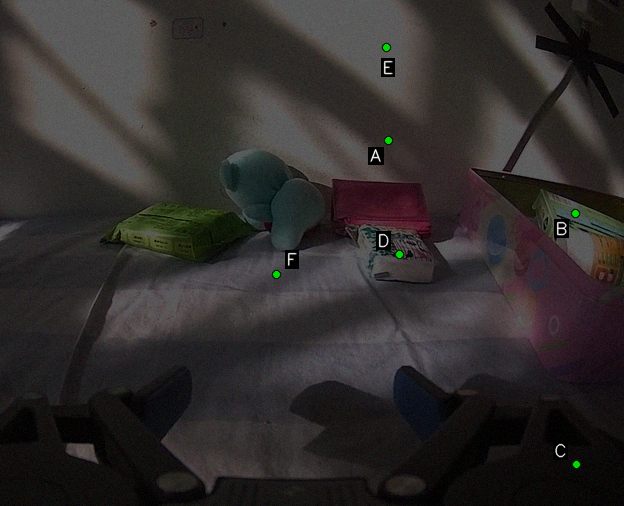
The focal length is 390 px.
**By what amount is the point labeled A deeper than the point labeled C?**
0.378 metres.

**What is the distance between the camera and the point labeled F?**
0.313 metres.

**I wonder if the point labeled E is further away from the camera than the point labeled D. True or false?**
True.

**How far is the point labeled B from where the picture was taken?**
0.333 metres.

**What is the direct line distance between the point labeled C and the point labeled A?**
0.418 metres.

